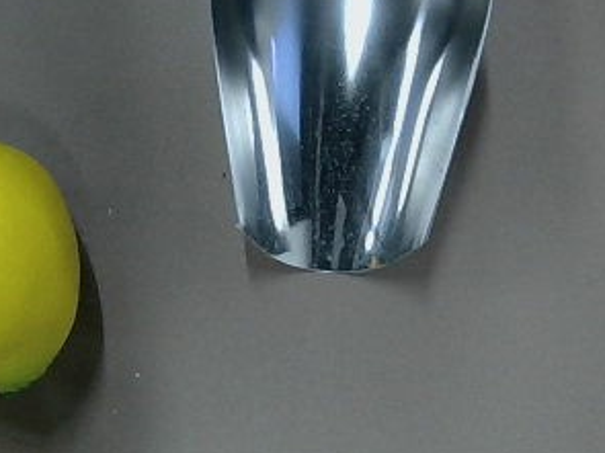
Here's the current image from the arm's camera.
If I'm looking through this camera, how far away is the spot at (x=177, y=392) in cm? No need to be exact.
Roughly 37 centimetres.
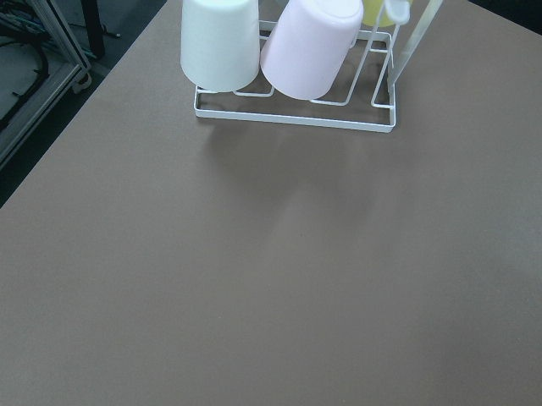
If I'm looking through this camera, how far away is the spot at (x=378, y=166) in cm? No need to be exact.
Roughly 44 centimetres.
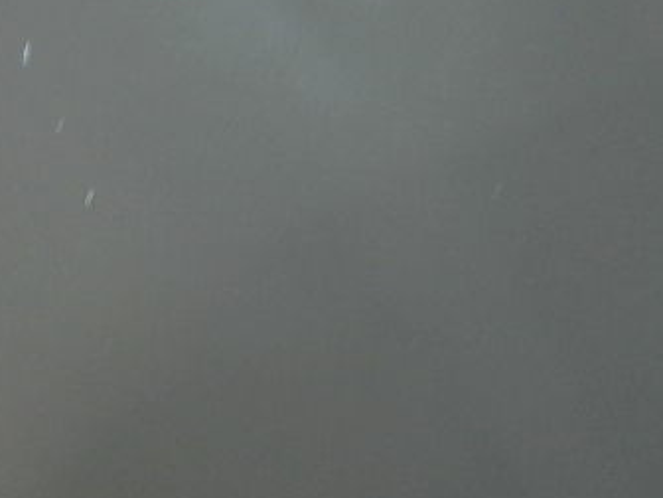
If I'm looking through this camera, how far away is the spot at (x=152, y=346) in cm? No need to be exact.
Roughly 36 centimetres.
